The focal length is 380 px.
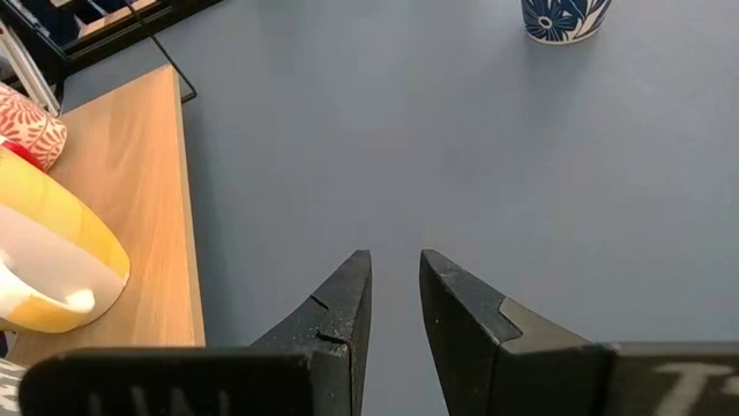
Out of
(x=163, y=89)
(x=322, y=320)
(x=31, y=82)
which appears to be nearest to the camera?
(x=322, y=320)

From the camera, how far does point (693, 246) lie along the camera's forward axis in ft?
0.707

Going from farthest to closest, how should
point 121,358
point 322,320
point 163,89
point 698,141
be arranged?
point 163,89 > point 698,141 > point 322,320 > point 121,358

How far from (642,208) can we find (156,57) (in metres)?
0.646

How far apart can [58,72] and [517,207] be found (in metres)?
0.716

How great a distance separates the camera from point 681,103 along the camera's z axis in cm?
26.8

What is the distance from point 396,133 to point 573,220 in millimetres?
161

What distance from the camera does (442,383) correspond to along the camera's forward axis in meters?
0.087

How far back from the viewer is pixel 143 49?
602 mm

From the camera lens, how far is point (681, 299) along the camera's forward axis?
0.203 metres

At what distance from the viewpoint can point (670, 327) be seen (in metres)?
0.198

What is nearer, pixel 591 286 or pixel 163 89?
pixel 591 286

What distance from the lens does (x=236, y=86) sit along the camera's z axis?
0.466 m

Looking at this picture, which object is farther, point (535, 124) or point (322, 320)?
point (535, 124)

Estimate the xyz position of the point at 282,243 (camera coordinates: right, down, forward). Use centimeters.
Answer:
(-7.0, 2.8, 30.7)

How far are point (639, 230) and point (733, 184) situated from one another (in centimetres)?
6.3

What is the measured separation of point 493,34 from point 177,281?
1.177ft

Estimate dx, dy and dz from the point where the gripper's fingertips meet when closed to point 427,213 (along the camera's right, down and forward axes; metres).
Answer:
(0.034, -0.015, 0.172)

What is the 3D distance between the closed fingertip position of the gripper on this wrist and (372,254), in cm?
16.8

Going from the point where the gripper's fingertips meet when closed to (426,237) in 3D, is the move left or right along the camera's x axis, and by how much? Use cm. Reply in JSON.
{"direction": "right", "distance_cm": 3.1}

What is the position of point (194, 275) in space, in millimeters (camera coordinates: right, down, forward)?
(-116, 45, 250)

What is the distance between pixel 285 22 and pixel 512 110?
0.362m

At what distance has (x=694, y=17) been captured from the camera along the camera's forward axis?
1.013 ft

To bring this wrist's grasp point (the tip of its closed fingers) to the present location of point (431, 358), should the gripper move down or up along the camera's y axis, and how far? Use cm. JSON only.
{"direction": "down", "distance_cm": 7.1}

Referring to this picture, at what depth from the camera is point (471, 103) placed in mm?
331

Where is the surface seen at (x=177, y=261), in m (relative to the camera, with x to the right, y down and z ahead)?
(-0.128, 0.035, 0.250)
